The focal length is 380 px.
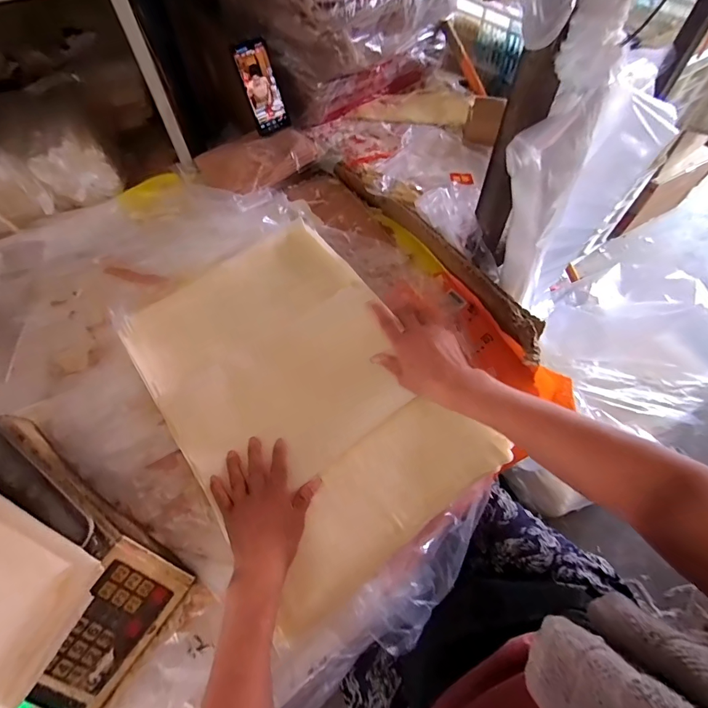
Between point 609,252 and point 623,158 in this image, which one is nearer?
point 623,158

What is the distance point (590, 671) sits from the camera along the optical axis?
21.9cm

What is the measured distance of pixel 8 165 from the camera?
0.666 meters

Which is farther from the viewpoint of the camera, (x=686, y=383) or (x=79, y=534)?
(x=686, y=383)

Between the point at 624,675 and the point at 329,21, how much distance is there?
901 millimetres

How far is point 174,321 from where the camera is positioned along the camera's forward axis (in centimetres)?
57.2

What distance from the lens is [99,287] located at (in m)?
0.651

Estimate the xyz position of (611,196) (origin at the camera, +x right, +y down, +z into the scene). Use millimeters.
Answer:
(313, -193, 472)

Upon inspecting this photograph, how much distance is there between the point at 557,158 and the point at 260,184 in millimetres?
546

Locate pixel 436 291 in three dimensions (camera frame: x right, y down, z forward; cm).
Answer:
(13.6, -10.5, 63.6)

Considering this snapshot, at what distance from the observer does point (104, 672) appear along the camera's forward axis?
0.385 m

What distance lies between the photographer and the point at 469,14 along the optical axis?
96.6 cm

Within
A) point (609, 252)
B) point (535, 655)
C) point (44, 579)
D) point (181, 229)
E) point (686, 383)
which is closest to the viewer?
point (535, 655)

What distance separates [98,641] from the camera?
38.3cm

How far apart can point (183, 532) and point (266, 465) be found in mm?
129

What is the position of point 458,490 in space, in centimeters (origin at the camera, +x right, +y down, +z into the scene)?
(12.2, 16.0, 45.3)

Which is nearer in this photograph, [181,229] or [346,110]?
[181,229]

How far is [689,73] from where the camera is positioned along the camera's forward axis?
2.599 ft

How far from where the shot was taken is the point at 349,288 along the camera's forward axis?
57.9cm

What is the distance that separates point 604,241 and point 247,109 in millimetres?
1285

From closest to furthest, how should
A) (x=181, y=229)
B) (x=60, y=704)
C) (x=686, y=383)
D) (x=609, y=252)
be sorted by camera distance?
(x=60, y=704) → (x=181, y=229) → (x=686, y=383) → (x=609, y=252)

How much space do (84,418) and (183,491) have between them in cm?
18.6

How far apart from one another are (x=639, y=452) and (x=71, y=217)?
0.977 m
